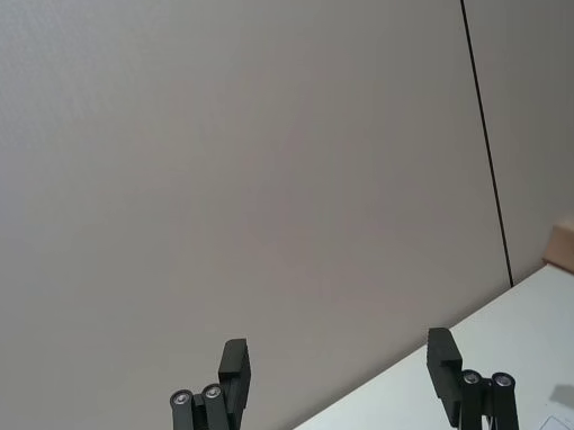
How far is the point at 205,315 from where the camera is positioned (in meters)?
0.376

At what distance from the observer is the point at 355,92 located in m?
0.395

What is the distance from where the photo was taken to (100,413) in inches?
14.02

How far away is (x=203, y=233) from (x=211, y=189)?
3.6 centimetres

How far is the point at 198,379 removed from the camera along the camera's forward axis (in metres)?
0.383

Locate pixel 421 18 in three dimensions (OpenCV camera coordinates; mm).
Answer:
(128, -187, 408)

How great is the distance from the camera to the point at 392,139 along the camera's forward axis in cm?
41.9

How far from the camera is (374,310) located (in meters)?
0.445

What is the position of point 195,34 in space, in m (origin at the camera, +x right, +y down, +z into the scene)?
(-0.069, -0.137, 0.334)

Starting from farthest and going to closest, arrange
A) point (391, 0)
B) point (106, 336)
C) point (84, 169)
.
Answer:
point (391, 0), point (106, 336), point (84, 169)

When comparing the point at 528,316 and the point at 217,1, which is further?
the point at 528,316

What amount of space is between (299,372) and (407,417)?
0.104 m

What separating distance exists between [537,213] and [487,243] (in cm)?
8.5

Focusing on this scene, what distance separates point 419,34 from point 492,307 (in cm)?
30.5

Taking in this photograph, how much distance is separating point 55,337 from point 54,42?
0.680 ft

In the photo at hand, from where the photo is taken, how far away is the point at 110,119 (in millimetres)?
322

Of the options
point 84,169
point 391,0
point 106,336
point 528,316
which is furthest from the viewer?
point 528,316

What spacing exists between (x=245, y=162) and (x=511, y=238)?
0.338 meters

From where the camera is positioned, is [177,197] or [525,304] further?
[525,304]

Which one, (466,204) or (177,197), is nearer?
(177,197)

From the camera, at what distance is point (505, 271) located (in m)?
0.514

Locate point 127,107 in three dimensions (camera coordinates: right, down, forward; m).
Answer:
(-0.115, -0.078, 0.325)

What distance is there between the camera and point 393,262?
1.461 feet
